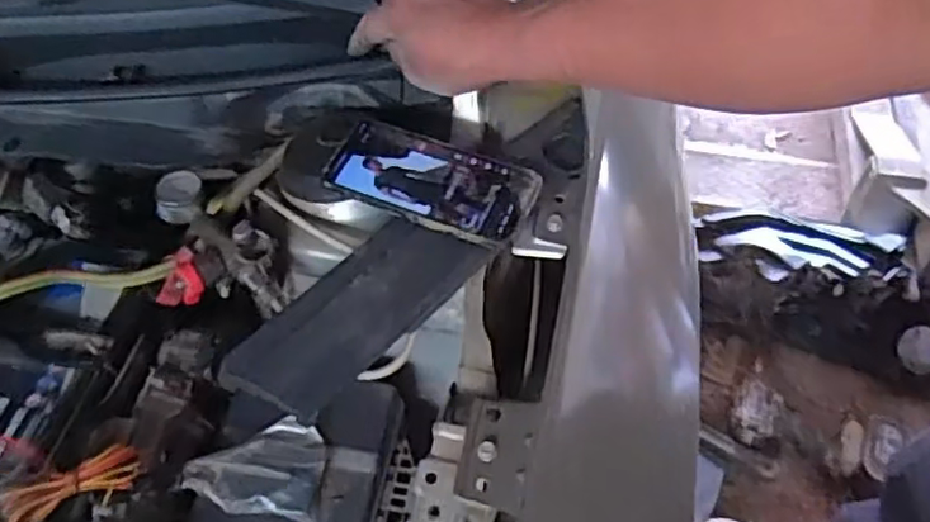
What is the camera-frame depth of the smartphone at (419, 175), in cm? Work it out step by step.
Edge pixels: (333, 153), (523, 217)
Physical size parallel to the image plane ≈ 15.6 cm
Apparent size = √((523 - 333)² + (217 - 153)²) = 200 px
Focal length ≈ 810 px
Distance from the camera = focal length × physical size / apparent size = 810 × 15.6 / 200 = 63.2 cm
